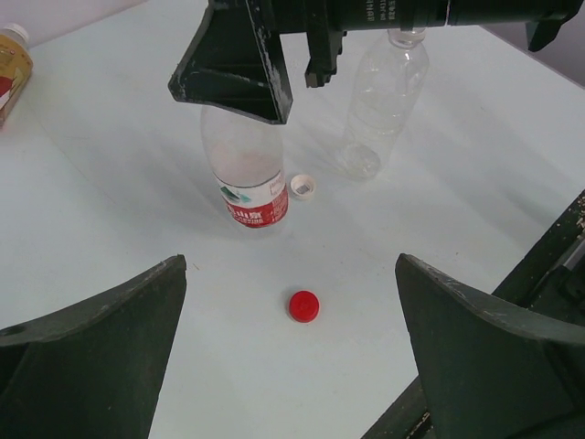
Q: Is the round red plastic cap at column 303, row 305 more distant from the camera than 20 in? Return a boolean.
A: false
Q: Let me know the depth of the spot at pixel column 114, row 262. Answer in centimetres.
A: It's about 39.5 cm away.
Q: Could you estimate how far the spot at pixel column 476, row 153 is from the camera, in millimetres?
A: I'd estimate 490 mm.
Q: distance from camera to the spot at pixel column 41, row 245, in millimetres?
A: Maybe 400 mm.
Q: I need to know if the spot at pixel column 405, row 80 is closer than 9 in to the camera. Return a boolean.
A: false
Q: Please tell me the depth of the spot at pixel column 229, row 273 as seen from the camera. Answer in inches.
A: The spot at pixel column 229, row 273 sits about 15.6 in away.
